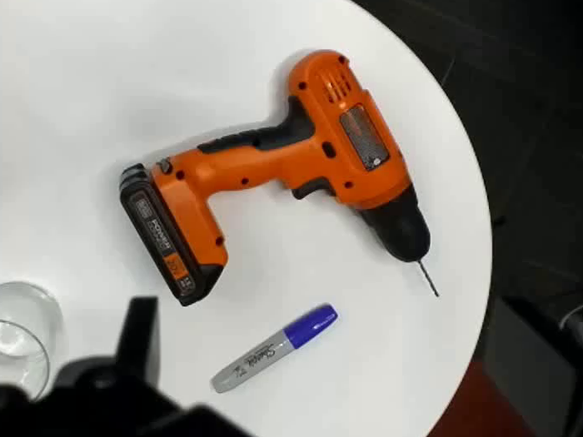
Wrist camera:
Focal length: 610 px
How far off is point column 549, row 121 from point column 556, row 242 (m)? A rough figure will do. Use a full sentence.
Going straight from point column 556, row 242 to point column 549, row 121 covers 0.3 m.

Note to self: check how much farther the marker at column 273, row 350 is from the camera than point column 85, row 8. I need it in m. A rough figure will do. Use a full sentence.
Seen from the camera, the marker at column 273, row 350 lies further off than point column 85, row 8 by about 0.1 m.

What's the z-distance of point column 362, row 28 from the camera (m)? A rough figure will do. Use a full sentence.
Relative to the camera, point column 362, row 28 sits at a depth of 0.5 m.

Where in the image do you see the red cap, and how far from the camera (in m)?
I'd need a view that shows the red cap, and this one doesn't.

Where in the image can you see an orange-and-black power drill?
column 269, row 157

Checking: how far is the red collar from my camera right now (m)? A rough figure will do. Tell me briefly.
There isn't a red collar in this view.

